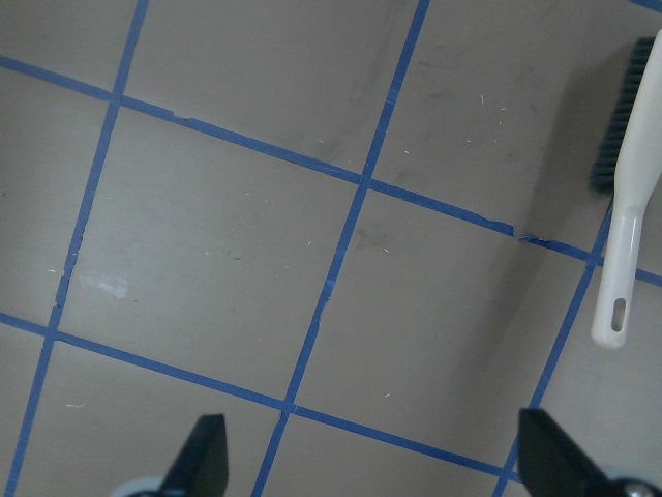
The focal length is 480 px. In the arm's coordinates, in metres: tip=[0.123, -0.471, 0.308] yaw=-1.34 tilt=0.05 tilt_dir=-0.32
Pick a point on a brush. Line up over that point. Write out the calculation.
Brush: pixel (628, 165)
Where the gripper would land: (340, 289)
Offset right in the image ~ 0.243 m
Offset up in the image ~ 0.108 m
Image right, in the arm's axes = (cos(yaw), sin(yaw)) = (cos(-1.34), sin(-1.34)) = (0.229, -0.973)
Image up, in the arm's axes = (-sin(yaw), cos(yaw)) = (0.973, 0.229)
Move = offset right * image right + offset up * image up = 0.243 * (0.229, -0.973) + 0.108 * (0.973, 0.229) = (0.161, -0.212) m
Target = tip + move = (0.123, -0.471) + (0.161, -0.212) = (0.284, -0.683) m
Length of the move = sqrt(0.161**2 + (-0.212)**2) = 0.266 m
Lined up to begin with (within 0.02 m)? 0.266 >= 0.02, so no
